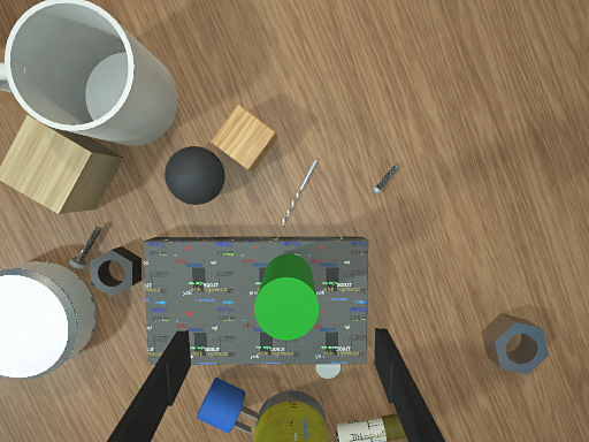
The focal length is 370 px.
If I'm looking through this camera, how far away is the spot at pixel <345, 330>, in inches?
11.0 in.
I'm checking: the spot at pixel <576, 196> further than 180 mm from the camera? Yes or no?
Yes.
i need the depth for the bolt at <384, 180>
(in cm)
28.6 cm.
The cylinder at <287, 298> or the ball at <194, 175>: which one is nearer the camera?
The cylinder.
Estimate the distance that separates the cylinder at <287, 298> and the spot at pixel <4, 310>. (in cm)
21.6 cm.
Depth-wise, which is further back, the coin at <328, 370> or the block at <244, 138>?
The coin.
